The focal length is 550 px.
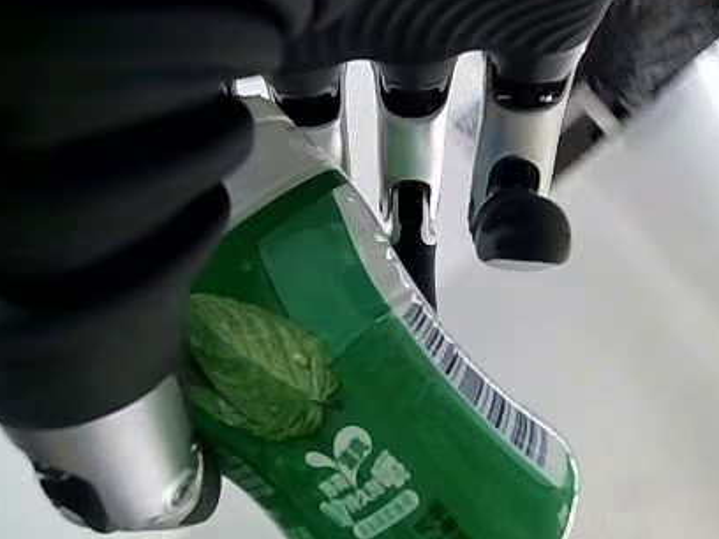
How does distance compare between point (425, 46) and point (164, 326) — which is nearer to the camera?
point (164, 326)

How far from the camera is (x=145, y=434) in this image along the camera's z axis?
0.073 m

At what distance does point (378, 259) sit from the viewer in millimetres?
99

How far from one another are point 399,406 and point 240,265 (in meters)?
0.036

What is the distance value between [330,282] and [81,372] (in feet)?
0.146

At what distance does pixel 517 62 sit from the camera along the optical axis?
0.341ft

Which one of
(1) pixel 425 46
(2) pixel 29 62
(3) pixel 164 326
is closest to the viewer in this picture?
(2) pixel 29 62

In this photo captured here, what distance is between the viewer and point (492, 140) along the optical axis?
5.42 inches

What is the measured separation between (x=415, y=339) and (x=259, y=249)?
0.102 ft

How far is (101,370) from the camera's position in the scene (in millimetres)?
61

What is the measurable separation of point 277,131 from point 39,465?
6.7 cm

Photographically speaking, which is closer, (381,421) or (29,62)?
(29,62)

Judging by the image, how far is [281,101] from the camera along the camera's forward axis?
13.2 centimetres

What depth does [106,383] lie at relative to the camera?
63 millimetres

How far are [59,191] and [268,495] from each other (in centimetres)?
6.8

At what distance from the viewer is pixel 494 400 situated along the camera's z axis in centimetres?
10.2

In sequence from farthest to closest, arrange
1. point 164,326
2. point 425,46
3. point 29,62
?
point 425,46
point 164,326
point 29,62

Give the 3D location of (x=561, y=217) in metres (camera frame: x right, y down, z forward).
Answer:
(0.048, -0.012, 0.133)

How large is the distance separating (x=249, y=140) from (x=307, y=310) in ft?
0.119

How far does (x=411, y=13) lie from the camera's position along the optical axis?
0.079 metres

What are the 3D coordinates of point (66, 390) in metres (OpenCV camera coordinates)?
(-0.032, 0.013, 0.061)

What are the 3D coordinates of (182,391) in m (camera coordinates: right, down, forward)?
(-0.026, 0.018, 0.080)

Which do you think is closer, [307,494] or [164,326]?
[164,326]
